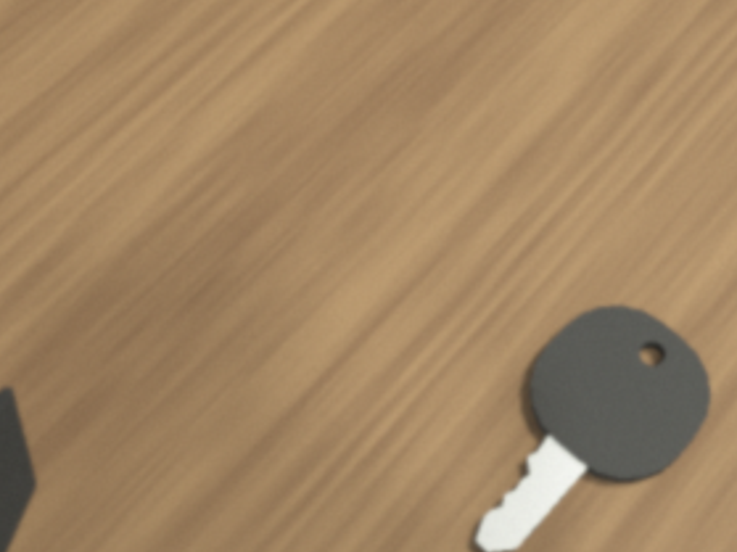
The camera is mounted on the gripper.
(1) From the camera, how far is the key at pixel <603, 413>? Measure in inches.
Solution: 8
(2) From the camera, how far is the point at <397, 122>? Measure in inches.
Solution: 9
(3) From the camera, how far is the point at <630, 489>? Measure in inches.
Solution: 8
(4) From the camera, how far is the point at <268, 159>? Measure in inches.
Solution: 9
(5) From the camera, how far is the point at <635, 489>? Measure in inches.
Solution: 8
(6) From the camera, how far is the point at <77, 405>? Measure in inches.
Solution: 8
